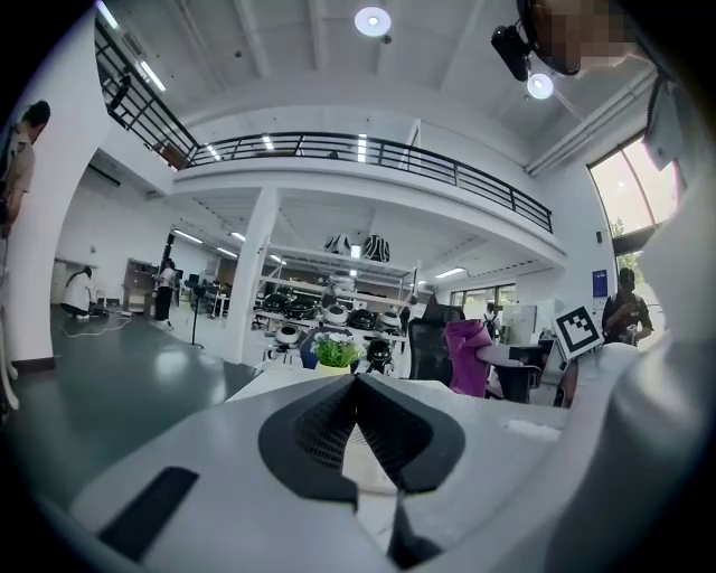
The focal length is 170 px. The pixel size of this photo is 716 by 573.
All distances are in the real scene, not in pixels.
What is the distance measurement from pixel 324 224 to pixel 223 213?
2628 mm

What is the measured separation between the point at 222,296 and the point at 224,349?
152.87 inches

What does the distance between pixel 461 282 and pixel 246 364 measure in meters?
5.582

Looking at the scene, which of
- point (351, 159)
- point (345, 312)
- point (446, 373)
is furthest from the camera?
point (351, 159)

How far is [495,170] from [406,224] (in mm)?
2216

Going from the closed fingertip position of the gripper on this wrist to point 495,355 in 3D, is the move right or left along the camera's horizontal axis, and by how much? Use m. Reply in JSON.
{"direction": "right", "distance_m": 0.206}

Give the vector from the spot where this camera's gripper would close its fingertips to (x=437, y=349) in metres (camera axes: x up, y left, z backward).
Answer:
(-0.402, -0.602, -1.031)

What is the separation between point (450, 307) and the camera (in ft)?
3.981

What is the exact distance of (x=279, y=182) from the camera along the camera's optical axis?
6.463ft

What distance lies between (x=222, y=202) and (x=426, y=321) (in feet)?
13.979

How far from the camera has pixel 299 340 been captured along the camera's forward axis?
2076mm

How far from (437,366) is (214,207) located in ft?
16.533

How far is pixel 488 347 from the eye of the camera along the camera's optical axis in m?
0.223

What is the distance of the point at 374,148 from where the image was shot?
7.398 ft

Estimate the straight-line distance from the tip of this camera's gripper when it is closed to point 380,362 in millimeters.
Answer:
1964

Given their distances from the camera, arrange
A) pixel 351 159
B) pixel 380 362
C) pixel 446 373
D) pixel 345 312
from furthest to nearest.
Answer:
pixel 351 159
pixel 345 312
pixel 380 362
pixel 446 373

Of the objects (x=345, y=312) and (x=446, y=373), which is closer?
(x=446, y=373)

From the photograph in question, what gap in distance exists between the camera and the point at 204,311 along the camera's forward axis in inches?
182.44

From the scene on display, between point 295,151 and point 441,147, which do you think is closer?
point 295,151

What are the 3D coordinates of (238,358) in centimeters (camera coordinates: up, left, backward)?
(-87.5, 144.9, -176.9)

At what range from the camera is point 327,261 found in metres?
2.441

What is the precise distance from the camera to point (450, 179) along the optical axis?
228.3 centimetres

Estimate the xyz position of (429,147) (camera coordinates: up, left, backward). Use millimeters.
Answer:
(2707, -1404, -2529)

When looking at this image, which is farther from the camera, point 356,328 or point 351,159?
point 351,159

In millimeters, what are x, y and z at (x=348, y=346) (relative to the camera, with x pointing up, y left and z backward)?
(-187, 23, -528)

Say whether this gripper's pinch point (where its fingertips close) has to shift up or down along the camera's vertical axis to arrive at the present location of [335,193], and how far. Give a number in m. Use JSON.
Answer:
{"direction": "up", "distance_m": 1.267}

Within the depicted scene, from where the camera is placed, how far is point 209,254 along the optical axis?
4808 mm
